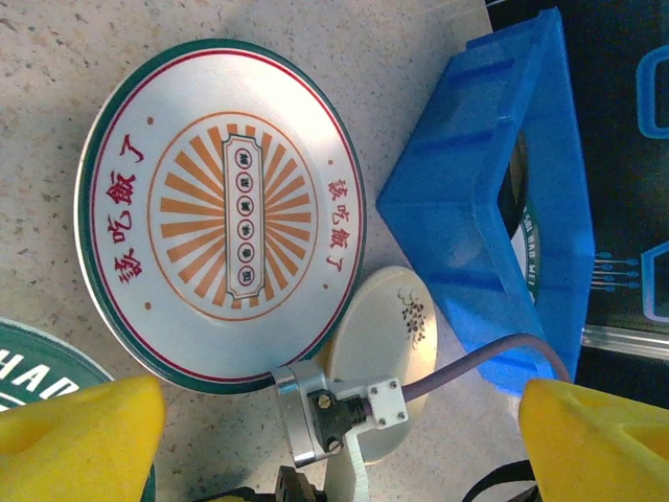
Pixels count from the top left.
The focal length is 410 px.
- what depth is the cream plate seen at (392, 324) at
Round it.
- about 35 centimeters
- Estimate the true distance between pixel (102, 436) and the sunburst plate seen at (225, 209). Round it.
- about 15 centimeters
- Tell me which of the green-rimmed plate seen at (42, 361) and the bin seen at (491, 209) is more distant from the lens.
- the bin
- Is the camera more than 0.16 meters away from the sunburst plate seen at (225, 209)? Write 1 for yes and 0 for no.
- 1
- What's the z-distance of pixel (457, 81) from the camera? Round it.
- about 37 centimeters
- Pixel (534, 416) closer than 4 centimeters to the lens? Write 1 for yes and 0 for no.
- 0
